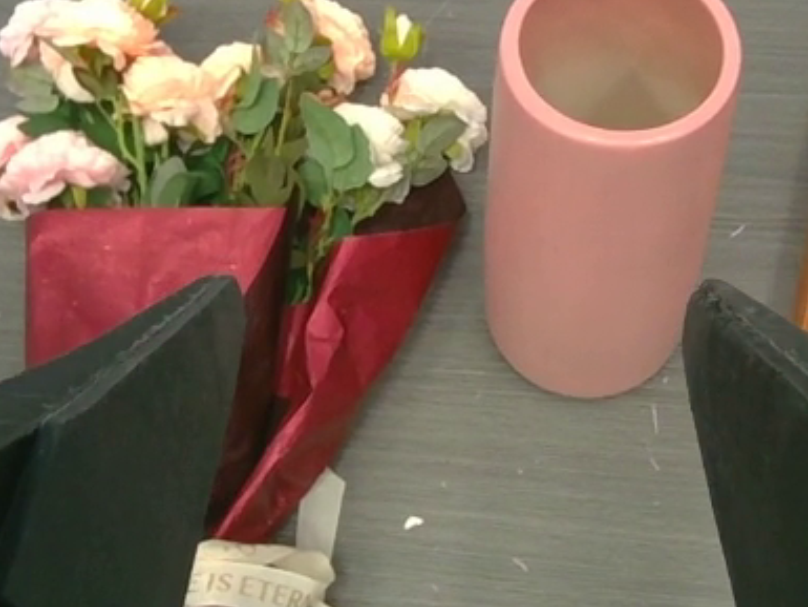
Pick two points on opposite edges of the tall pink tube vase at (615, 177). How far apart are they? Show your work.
Actual span ≈ 9.3 cm
Edge pixels: (489, 159), (717, 192)
Span in pixels = √((717 − 489)² + (192 − 159)²) = 230 px
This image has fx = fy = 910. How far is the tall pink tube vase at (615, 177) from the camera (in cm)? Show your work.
Depth = focal length × actual span / span in pixels = 910 × 9.3 / 230 = 36.8 cm
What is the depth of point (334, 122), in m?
0.578
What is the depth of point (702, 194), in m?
0.366
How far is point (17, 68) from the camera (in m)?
0.614
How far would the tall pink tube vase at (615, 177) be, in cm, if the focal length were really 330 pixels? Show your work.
Depth = focal length × actual span / span in pixels = 330 × 9.3 / 230 = 13.3 cm
